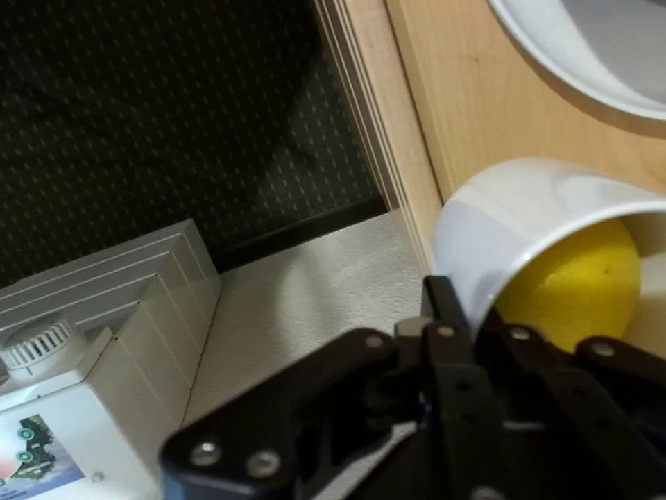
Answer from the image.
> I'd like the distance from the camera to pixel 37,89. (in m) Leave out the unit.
0.936
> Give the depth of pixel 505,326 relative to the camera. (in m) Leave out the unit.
0.132
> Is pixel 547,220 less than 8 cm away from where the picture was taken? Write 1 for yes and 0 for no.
0
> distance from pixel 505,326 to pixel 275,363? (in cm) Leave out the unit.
50.9
